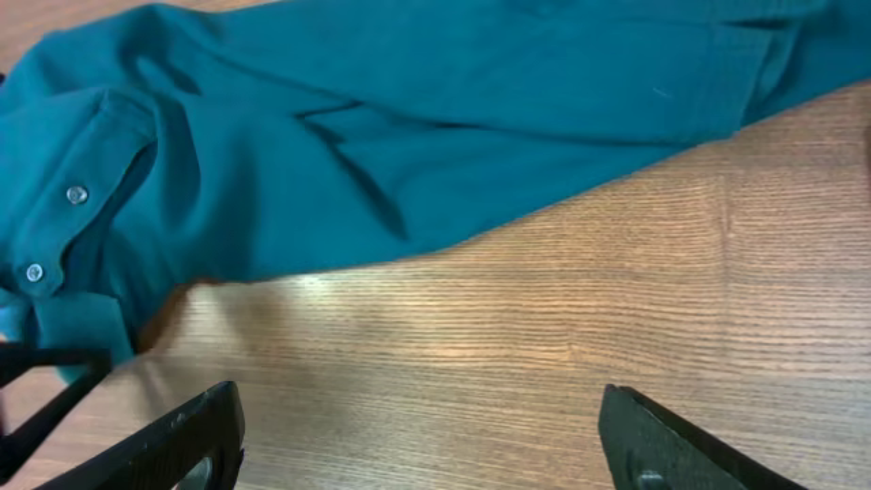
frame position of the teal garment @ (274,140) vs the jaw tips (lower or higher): Higher.
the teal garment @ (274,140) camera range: 11.1 inches.
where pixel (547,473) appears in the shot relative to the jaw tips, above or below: Below.
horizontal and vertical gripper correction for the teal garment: Left: 4.0 inches; up: 0.5 inches.
